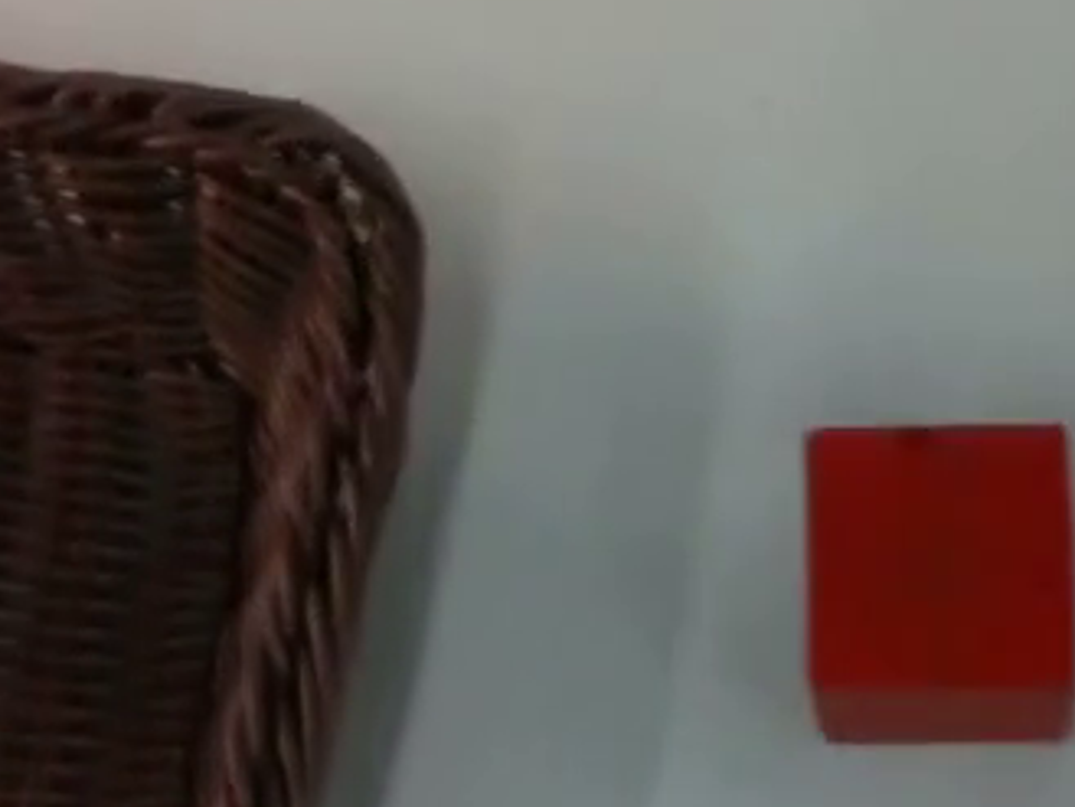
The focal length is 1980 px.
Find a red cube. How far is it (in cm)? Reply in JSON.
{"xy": [939, 579], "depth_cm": 35.5}
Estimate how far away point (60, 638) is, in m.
0.40
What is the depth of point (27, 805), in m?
0.39
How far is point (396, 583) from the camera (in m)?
0.41
